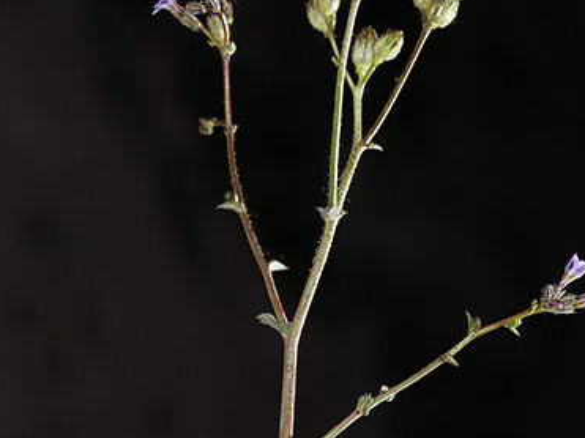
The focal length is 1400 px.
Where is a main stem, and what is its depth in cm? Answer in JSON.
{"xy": [306, 296], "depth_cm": 17.0}
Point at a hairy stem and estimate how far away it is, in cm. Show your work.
Location: (242, 200)
Opposite edges: (223, 55), (279, 320)
Size in pixels = √((279 − 223)² + (320 − 55)²) = 271 px
Actual size ≈ 3.2 cm
Distance = focal length × actual size ÷ size in pixels = 1400 × 3.2 ÷ 271 = 16.5 cm
